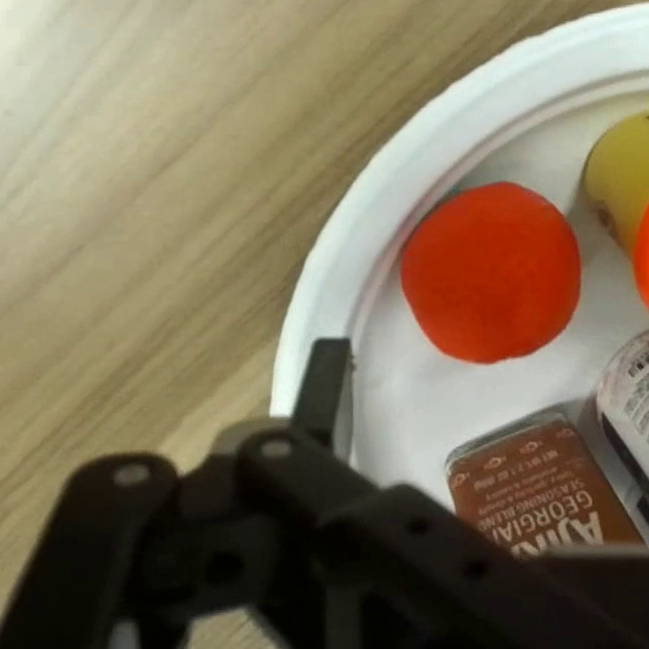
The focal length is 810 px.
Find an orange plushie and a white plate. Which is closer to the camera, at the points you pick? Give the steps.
Orange plushie: at (490, 273), depth ≈ 19.9 cm
White plate: at (416, 395), depth ≈ 24.1 cm
Depths: 19.9 < 24.1
Answer: orange plushie
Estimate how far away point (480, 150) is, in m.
0.202
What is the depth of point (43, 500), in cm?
23.8
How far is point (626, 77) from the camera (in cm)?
20.1
